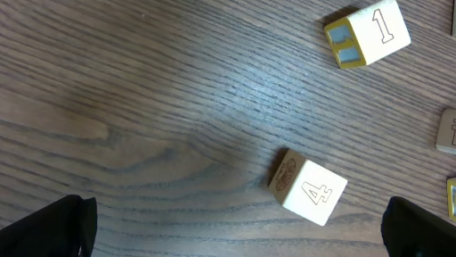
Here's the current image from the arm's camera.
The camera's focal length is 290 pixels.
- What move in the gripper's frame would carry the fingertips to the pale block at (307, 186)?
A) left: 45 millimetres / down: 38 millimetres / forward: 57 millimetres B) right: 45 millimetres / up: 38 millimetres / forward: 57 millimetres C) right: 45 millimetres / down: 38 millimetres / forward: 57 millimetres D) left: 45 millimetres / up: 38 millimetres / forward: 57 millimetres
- C
